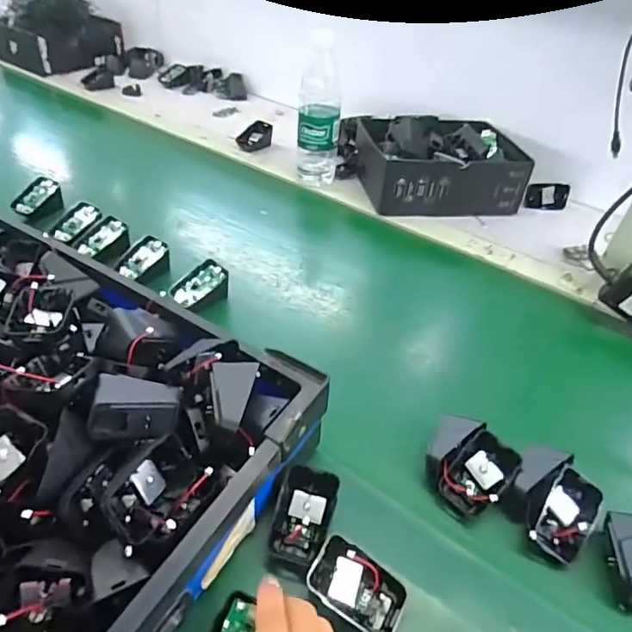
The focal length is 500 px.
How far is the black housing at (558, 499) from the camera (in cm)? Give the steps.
Endpoints: (562, 452), (562, 565)
Physical size ≈ 9.6 cm
Size in pixels = 565 − 452 = 113 px
Depth = focal length × physical size / size in pixels = 500 × 9.6 / 113 = 42.5 cm
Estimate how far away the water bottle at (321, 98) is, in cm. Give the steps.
Endpoints: (318, 28), (318, 187)
Physical size ≈ 24.9 cm
Size in pixels = 187 − 28 = 159 px
Depth = focal length × physical size / size in pixels = 500 × 24.9 / 159 = 78.3 cm
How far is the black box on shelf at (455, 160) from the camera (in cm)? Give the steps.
Endpoints: (356, 164), (534, 164)
Physical size ≈ 29.3 cm
Size in pixels = 534 − 356 = 178 px
Depth = focal length × physical size / size in pixels = 500 × 29.3 / 178 = 82.3 cm
